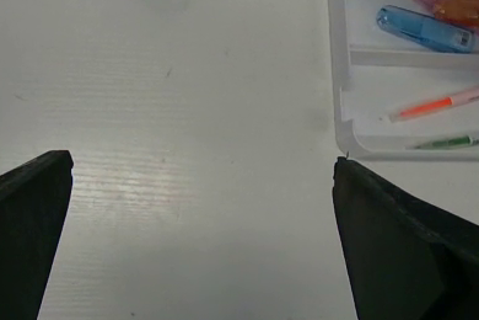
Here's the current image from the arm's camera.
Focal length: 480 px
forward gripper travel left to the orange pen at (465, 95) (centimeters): 18.9
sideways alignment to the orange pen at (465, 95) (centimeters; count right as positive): 21.3
